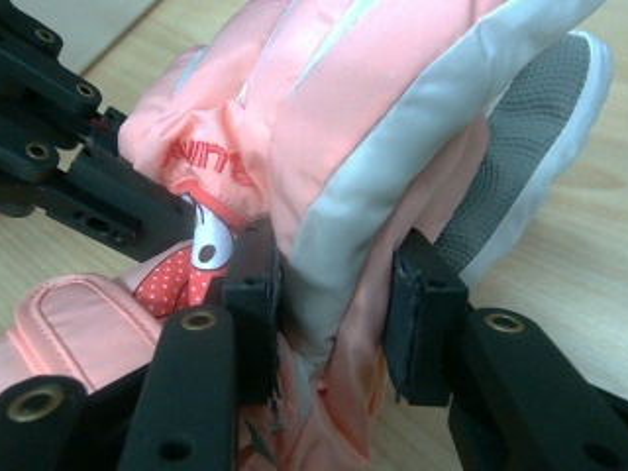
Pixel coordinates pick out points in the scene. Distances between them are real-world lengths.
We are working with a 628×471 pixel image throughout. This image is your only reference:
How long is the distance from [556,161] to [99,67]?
263 mm

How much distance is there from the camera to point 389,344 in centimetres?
9.1

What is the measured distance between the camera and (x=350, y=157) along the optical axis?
76 mm

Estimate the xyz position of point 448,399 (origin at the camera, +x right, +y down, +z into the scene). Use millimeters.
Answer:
(25, 31, 83)

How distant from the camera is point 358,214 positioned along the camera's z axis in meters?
0.08

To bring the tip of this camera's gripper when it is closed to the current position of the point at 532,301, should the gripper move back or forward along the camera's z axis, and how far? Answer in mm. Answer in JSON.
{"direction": "forward", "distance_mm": 46}

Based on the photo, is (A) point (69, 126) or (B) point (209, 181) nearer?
(B) point (209, 181)

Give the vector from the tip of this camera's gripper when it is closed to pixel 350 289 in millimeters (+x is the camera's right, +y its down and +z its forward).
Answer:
(7, 3, -24)

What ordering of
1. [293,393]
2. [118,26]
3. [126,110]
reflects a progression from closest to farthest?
[293,393] < [126,110] < [118,26]

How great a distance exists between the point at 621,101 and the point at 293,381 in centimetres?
19.1

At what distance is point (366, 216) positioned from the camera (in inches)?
3.17

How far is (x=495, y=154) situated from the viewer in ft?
0.42

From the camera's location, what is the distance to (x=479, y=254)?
0.13m

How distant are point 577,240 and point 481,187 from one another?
0.208ft

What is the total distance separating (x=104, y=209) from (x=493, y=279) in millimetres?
136

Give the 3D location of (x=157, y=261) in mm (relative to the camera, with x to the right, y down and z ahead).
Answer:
(-37, 6, 97)

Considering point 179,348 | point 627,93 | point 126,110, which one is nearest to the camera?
point 179,348

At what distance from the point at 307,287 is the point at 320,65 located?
0.143ft

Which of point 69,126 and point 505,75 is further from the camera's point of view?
point 69,126

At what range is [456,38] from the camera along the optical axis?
0.223 ft

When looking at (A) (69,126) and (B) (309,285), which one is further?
(A) (69,126)

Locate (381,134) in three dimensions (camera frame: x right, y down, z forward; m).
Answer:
(0.011, -0.017, 0.074)

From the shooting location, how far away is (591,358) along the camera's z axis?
0.15 m

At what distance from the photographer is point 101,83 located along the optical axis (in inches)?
10.02

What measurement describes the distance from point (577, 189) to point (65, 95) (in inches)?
7.32

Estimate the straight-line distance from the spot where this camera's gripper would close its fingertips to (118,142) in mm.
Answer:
64

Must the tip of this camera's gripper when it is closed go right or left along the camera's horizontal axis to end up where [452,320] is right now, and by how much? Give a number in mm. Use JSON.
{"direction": "right", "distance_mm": 24}
